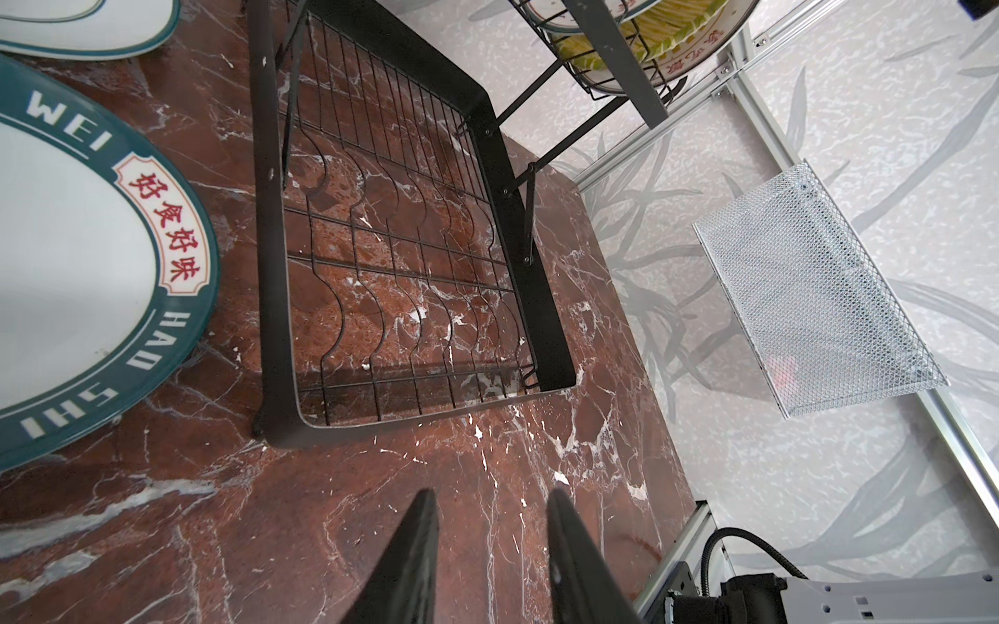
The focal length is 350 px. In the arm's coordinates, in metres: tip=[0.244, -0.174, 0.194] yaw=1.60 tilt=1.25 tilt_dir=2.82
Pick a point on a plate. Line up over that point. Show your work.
Plate: pixel (109, 252)
Spot straight below the gripper: (264, 549)
Error right in the image ≈ -0.127 m
Error up in the image ≈ 0.124 m
Image right, in the arm's axes = (cos(yaw), sin(yaw)) = (cos(1.60), sin(1.60)) = (-0.029, 1.000)
Image up, in the arm's axes = (-sin(yaw), cos(yaw)) = (-1.000, -0.029)
Move = error right × image right + error up × image up = -0.127 × (-0.029, 1.000) + 0.124 × (-1.000, -0.029) = (-0.120, -0.131) m
New position = tip + move = (0.244, -0.174) + (-0.120, -0.131) = (0.124, -0.305) m
Length of the move = √((-0.120)² + (-0.131)²) = 0.178 m
Lined up already (within 0.02 m)? 0.178 ≥ 0.02, so no
